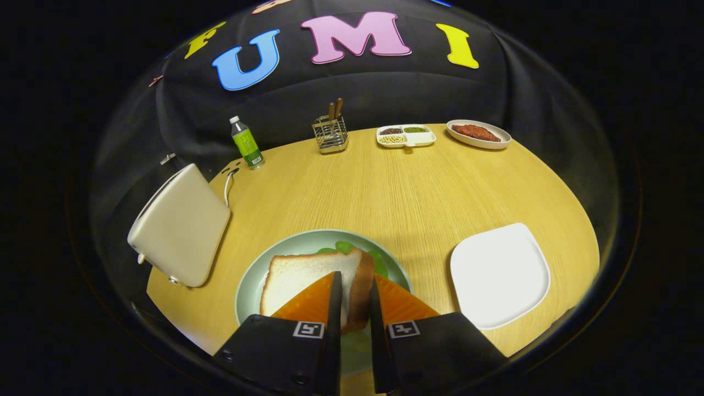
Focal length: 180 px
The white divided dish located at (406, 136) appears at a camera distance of 17 inches.
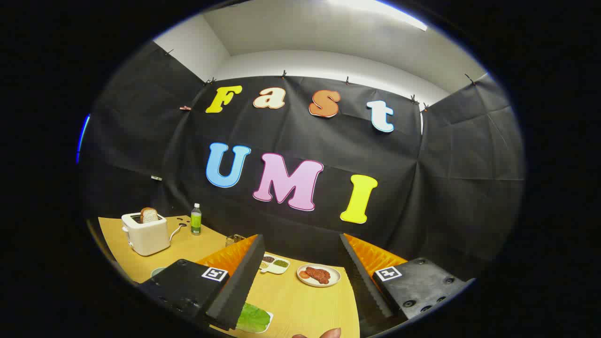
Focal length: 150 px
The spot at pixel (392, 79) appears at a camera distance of 34 inches.
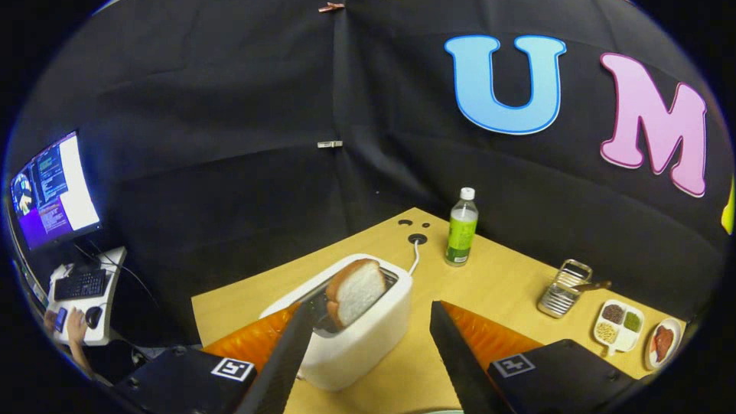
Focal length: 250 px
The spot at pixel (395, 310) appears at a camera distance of 11 inches.
